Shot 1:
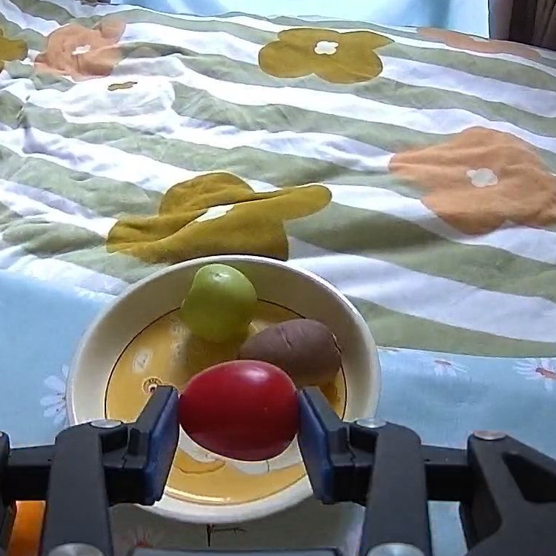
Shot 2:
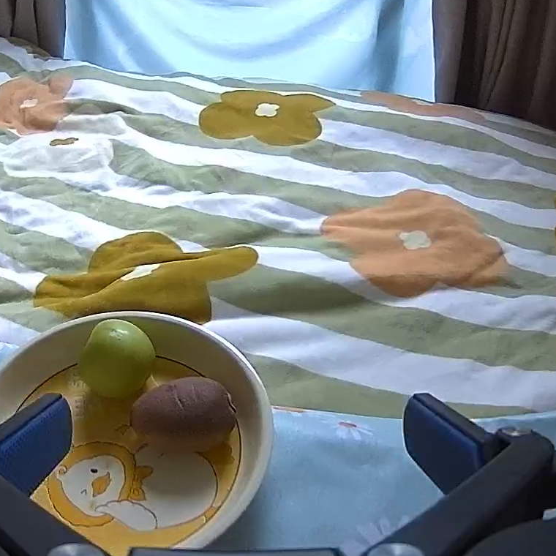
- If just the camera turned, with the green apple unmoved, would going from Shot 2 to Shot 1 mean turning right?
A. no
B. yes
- A
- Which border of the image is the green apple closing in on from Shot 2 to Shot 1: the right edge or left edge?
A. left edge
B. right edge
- B
